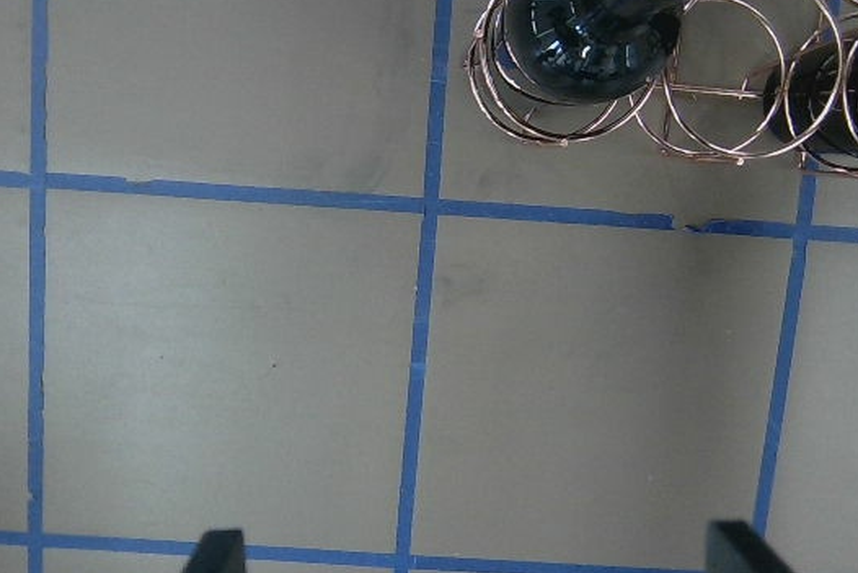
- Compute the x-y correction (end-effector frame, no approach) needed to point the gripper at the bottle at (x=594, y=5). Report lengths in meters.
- right: 0.052 m, up: 0.140 m
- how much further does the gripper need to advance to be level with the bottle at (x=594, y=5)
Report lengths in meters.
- 0.122 m
